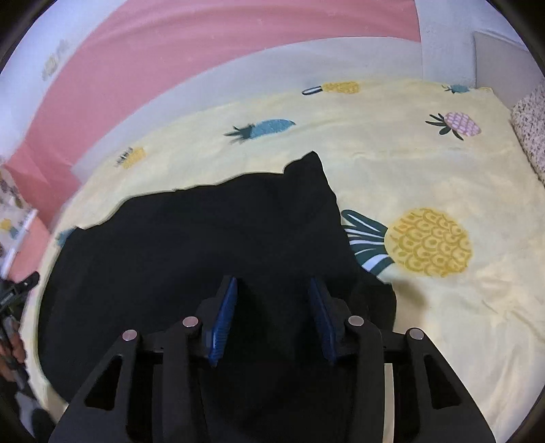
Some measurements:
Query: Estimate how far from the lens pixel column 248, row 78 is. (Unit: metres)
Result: Roughly 0.538 metres.
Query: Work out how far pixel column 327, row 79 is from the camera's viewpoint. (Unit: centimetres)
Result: I'd estimate 52.6 centimetres.
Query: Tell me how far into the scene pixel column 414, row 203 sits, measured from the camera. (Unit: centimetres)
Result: Around 22.4 centimetres.
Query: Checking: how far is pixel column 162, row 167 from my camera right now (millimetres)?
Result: Approximately 492 millimetres.
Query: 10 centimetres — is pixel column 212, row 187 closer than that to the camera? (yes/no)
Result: no
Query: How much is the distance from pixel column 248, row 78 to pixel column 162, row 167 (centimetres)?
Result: approx 38.4 centimetres
